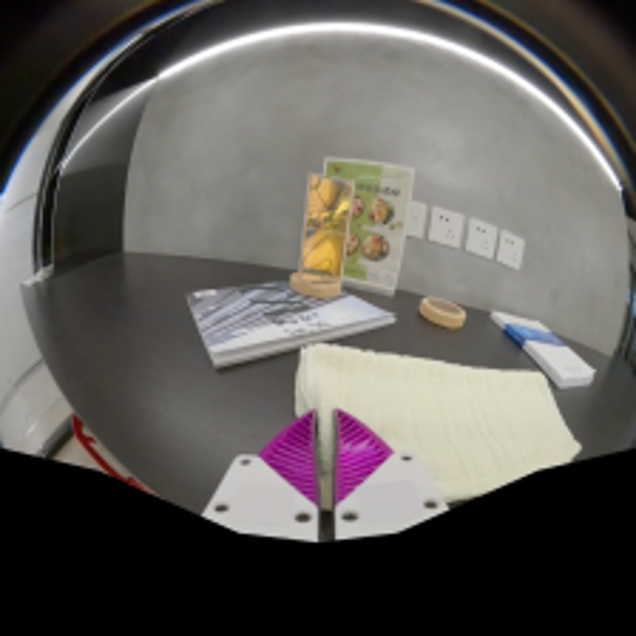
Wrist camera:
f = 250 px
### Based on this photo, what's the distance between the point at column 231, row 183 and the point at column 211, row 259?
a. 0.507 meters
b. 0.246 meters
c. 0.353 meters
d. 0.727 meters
b

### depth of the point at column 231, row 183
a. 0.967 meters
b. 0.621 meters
b

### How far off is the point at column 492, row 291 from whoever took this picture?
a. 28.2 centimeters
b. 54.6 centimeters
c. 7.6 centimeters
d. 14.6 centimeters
b

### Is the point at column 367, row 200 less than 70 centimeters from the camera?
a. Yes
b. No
a

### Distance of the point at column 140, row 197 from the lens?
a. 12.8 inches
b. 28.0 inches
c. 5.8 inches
b

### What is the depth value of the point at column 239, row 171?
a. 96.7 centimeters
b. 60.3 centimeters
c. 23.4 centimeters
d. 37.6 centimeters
b

